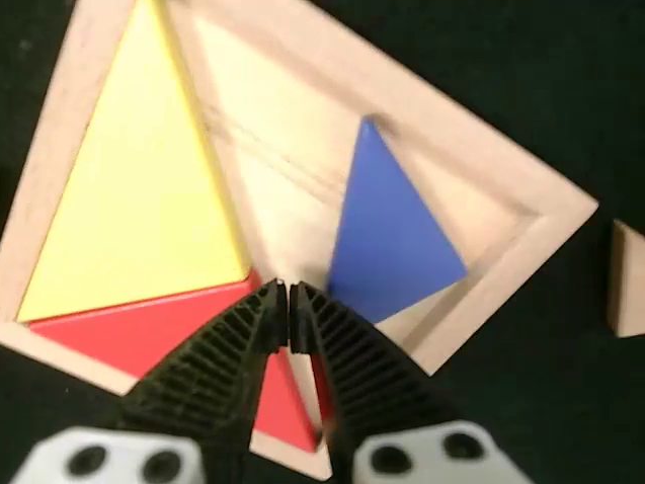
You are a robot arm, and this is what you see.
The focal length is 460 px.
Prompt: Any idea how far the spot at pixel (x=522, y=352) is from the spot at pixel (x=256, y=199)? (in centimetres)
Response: ~9.4 centimetres.

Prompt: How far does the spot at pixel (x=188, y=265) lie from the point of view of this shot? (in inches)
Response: ~4.9 inches.

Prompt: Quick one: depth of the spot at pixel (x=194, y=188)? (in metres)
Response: ~0.115 metres.

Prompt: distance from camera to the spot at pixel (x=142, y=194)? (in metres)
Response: ~0.116 metres.

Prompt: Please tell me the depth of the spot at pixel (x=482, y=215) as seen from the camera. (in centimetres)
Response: ~12.2 centimetres.

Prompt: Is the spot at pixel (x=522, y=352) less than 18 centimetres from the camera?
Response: Yes.

